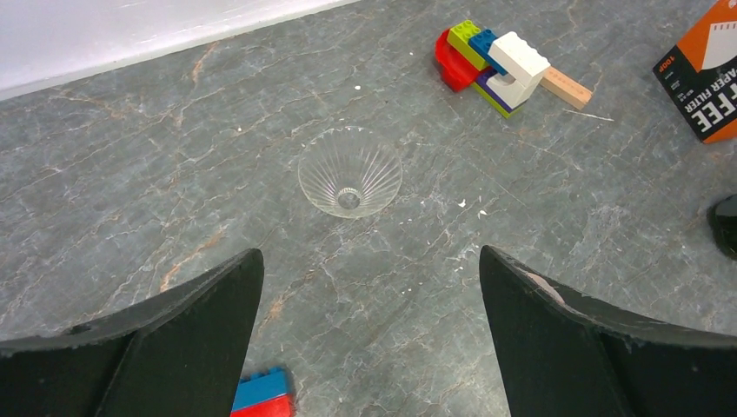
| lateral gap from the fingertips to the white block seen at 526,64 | right by 17.5cm |
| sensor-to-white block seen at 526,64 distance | 42.1cm |
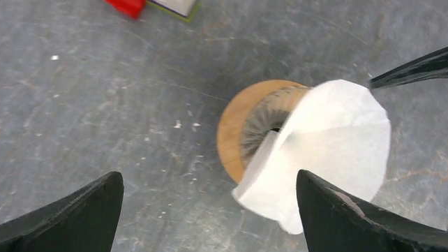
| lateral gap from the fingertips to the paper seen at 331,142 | right by 8.5cm |
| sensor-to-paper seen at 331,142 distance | 20.9cm |
